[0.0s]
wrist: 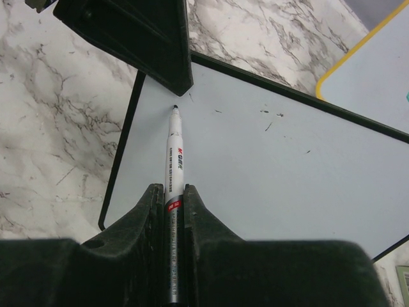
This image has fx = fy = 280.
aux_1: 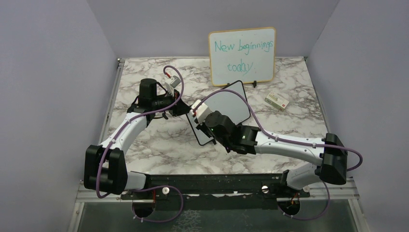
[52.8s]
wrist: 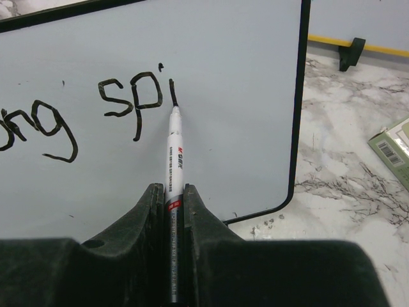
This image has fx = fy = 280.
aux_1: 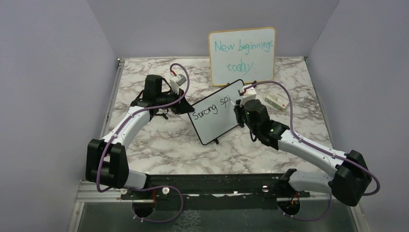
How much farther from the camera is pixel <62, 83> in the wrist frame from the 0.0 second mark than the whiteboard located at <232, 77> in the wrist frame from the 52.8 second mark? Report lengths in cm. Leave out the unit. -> 13.5
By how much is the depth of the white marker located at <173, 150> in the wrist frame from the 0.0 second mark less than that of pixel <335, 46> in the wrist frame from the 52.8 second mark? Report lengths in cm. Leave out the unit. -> 22.0
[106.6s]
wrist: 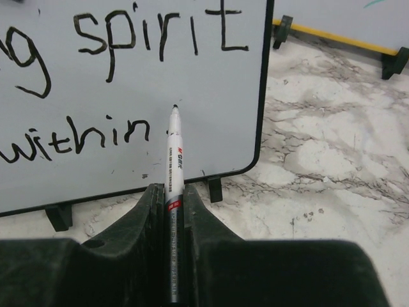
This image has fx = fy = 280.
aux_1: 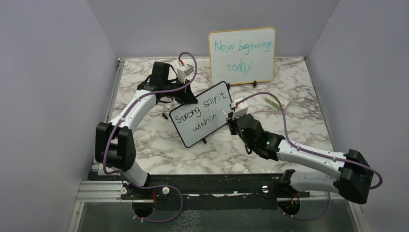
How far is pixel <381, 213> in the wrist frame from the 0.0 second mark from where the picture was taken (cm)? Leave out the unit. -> 26.7
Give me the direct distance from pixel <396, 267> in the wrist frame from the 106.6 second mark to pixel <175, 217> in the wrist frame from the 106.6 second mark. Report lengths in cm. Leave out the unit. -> 30.8
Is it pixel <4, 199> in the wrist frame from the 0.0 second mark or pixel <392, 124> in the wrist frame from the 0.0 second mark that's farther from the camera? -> pixel <392, 124> in the wrist frame from the 0.0 second mark
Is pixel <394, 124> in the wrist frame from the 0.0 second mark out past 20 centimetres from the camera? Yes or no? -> Yes
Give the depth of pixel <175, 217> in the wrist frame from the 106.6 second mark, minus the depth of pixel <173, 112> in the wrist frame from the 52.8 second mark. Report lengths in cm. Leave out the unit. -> -9.2
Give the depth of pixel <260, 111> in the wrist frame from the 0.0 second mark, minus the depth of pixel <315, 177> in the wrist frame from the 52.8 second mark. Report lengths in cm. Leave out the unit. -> -12.4
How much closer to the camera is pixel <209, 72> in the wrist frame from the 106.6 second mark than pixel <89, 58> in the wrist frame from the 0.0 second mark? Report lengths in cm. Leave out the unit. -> 12.7
